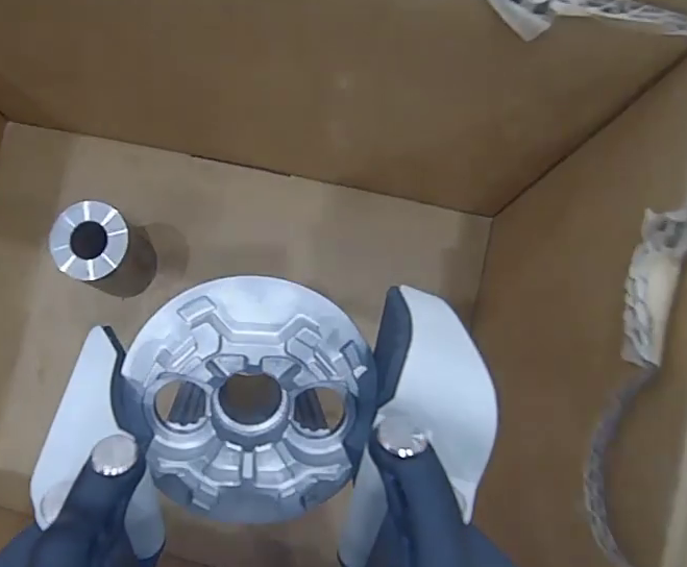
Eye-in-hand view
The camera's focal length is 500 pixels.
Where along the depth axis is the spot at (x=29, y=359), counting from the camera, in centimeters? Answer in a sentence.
The spot at (x=29, y=359) appears at a camera distance of 25.8 cm.

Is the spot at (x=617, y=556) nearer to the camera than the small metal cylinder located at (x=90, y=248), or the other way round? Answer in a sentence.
Measured from the camera, the closer of the small metal cylinder located at (x=90, y=248) and the spot at (x=617, y=556) is the spot at (x=617, y=556).

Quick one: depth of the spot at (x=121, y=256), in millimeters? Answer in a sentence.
The camera sees the spot at (x=121, y=256) at a depth of 221 mm.

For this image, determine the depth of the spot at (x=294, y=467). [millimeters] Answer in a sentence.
Relative to the camera, the spot at (x=294, y=467) sits at a depth of 109 mm.

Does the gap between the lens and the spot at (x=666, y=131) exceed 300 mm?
no

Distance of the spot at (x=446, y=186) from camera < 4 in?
no

